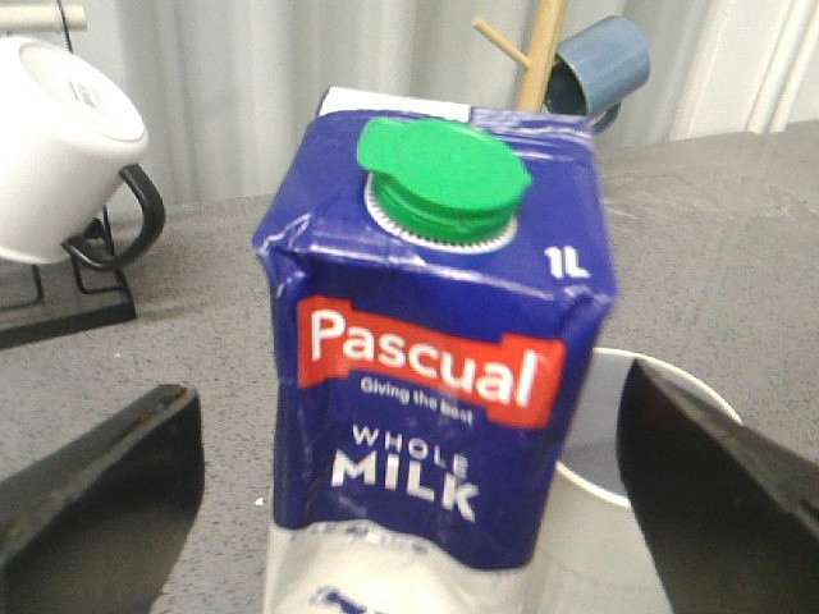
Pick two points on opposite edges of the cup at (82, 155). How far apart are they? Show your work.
Actual size ~ 11.3 cm
Edge pixels: (82, 60), (82, 262)
Apparent size = 262 - 60 = 202 px
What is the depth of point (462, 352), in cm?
11.8
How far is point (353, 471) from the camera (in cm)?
14.2
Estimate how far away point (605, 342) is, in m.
0.42
